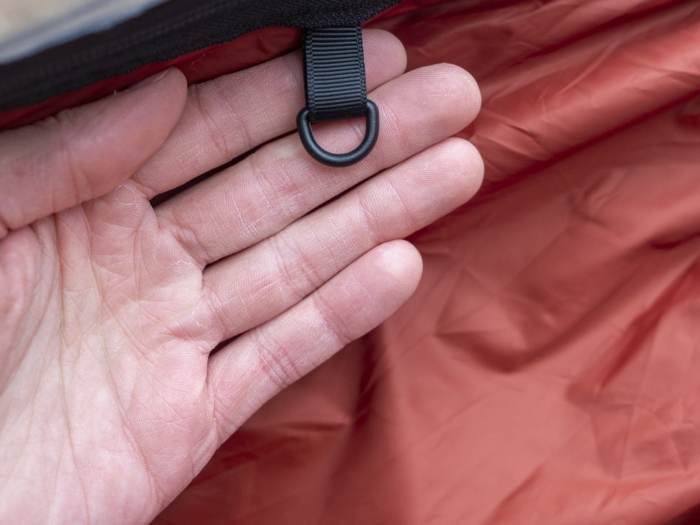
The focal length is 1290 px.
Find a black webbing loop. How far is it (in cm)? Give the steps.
Location: (335, 90)
Edges: (330, 29), (341, 166)
Size in pixels = √((341 − 330)² + (166 − 29)²) = 137 px
Physical size ≈ 3.1 cm
Distance from the camera = focal length × physical size / size in pixels = 1290 × 3.1 / 137 = 29.2 cm
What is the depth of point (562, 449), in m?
0.310
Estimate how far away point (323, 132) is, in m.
0.305
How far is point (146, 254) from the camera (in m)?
0.309
